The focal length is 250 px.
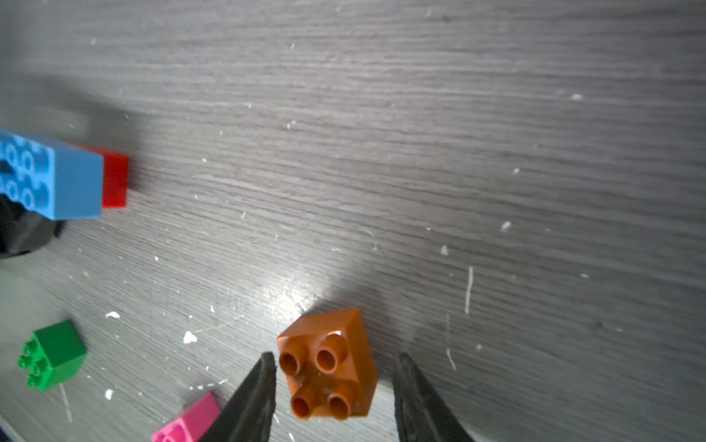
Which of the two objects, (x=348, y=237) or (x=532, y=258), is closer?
(x=532, y=258)

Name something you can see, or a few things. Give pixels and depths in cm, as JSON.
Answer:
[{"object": "orange-brown brick", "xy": [329, 374], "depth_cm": 9.3}]

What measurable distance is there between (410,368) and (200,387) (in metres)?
0.133

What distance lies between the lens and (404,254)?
97mm

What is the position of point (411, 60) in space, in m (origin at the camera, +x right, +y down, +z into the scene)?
(0.026, -0.055, 0.090)

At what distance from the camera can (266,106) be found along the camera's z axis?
0.114m

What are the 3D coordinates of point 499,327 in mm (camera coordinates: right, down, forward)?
(56, 34, 87)

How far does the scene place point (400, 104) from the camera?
0.304ft

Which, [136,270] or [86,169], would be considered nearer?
[86,169]

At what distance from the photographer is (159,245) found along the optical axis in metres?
0.149

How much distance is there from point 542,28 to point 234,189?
0.434 feet

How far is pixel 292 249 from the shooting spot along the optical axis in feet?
0.379

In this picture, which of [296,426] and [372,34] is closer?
[372,34]

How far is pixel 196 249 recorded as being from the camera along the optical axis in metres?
0.138

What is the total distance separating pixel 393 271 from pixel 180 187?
123 millimetres

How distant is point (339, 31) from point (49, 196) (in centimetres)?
15.1

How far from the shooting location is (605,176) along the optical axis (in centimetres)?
7.3

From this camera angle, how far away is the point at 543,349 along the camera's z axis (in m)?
0.083
